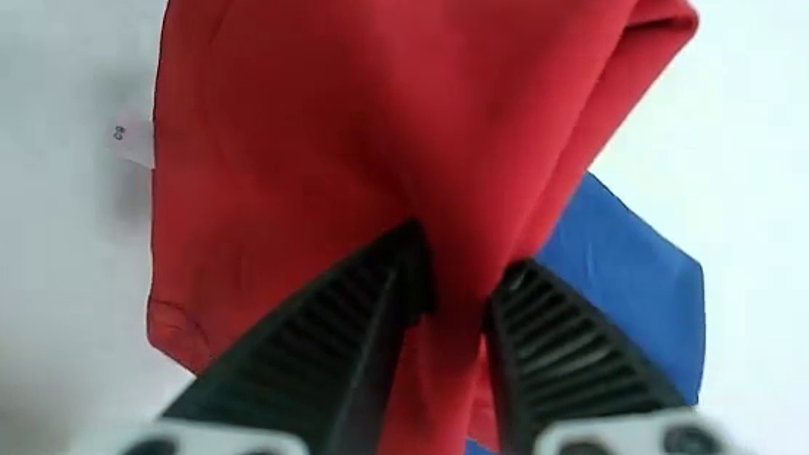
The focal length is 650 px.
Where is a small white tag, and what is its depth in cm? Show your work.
Position in the image: (131, 141)
Edge pixels: (127, 159), (143, 117)
Apparent size = √((143 - 127)² + (159 - 117)²) = 45 px
Actual size ≈ 1.9 cm
Depth = focal length × actual size / apparent size = 650 × 1.9 / 45 = 27.4 cm
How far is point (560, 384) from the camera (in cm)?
8.9
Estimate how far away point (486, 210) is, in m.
0.12
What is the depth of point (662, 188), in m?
0.40
